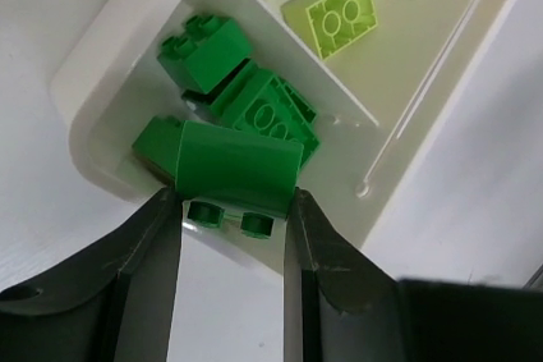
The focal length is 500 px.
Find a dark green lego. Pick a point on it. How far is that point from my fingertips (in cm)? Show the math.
Where the fingertips would meet: pixel (222, 201), depth ~ 14.9 cm
Dark green lego: pixel (201, 56), depth ~ 22.2 cm
Forward = object depth - fingertip depth = 22.2 - 14.9 = 7.3 cm
Right of the fingertips ~ -1.2 cm
Down from the fingertips ~ -5.6 cm
Total distance = sqrt(forward**2 + right**2 + down**2) = sqrt(7.3**2 + (-1.2)**2 + (-5.6)**2) = 9.3 cm
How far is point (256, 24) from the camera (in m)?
0.219
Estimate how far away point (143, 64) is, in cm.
24.1
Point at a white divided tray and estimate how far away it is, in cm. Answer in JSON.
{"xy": [383, 95], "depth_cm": 25.8}
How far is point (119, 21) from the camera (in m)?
0.173
